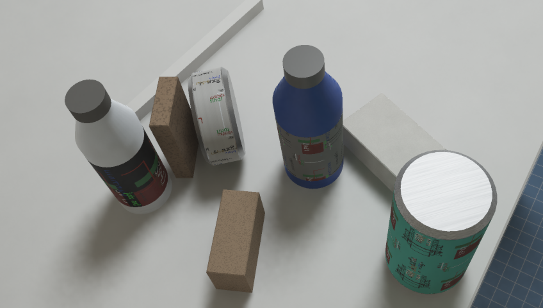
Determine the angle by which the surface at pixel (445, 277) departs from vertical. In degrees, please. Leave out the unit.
0
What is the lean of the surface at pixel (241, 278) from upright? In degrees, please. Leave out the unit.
1
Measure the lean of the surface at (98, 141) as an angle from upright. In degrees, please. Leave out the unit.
23
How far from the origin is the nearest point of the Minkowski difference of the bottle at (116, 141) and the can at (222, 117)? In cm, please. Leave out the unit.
3.9
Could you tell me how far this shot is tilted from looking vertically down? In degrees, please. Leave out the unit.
31
